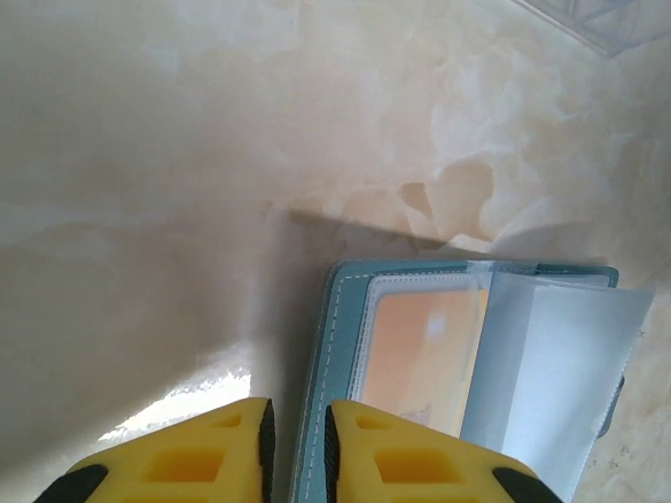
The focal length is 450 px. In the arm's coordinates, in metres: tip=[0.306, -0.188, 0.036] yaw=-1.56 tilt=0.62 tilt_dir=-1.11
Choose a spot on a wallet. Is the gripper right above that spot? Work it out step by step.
Wallet: pixel (504, 355)
Where the gripper would land: (250, 377)
Gap right in the picture ≈ 0.086 m
Gap up in the picture ≈ -0.010 m, after correcting for the viewing angle (in raw pixels, the point is above the landing spot)
Picture right, in the arm's axes = (cos(yaw), sin(yaw)) = (cos(-1.56), sin(-1.56)) = (0.011, -1.000)
Picture up, in the arm's axes = (-sin(yaw), cos(yaw)) = (1.000, 0.011)
Move = gap right × picture right + gap up × picture up = 0.086 × (0.011, -1.000) + (-0.010) × (1.000, 0.011) = (-0.009, -0.086) m
New position = tip + move = (0.306, -0.188) + (-0.009, -0.086) = (0.297, -0.274) m
Distance to move = √((-0.009)² + (-0.086)²) = 0.086 m
Lined up (within 0.02 m)? 0.086 ≥ 0.02, so no
